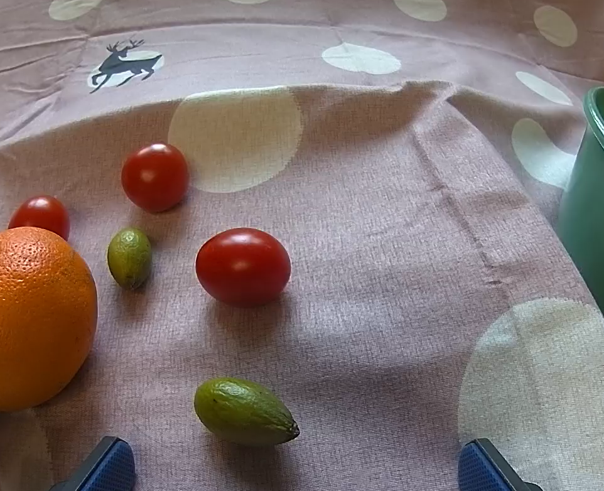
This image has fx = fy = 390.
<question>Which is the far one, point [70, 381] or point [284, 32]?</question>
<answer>The farther one is point [284, 32].</answer>
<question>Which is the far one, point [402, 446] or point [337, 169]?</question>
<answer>The farther one is point [337, 169].</answer>
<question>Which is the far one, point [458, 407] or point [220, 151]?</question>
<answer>The farther one is point [220, 151].</answer>
